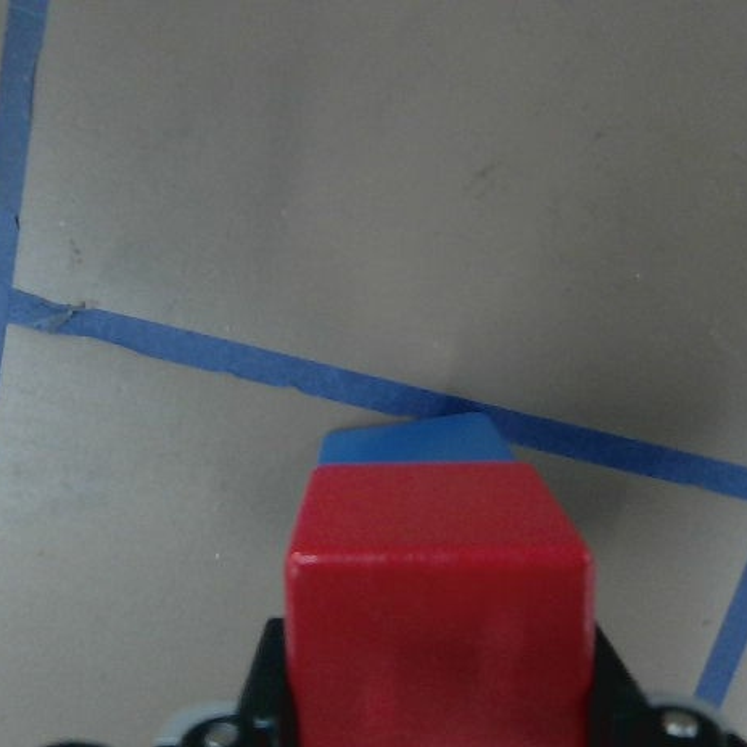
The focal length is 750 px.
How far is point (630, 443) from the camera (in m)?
0.217
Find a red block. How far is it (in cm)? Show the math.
Pixel: (441, 578)
Edges: (287, 617), (591, 617)
Apparent size = 591 - 287 = 304 px
Actual size ≈ 5.0 cm
Distance = focal length * actual size / apparent size = 750 * 5.0 / 304 = 12.3 cm
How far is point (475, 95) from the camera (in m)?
0.196
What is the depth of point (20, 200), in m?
0.202
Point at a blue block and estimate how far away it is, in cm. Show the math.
Pixel: (467, 435)
Edges: (324, 440), (501, 437)
Apparent size = sqrt((501 - 324)^2 + (440 - 437)^2) = 177 px
Actual size ≈ 5.0 cm
Distance = focal length * actual size / apparent size = 750 * 5.0 / 177 = 21.2 cm
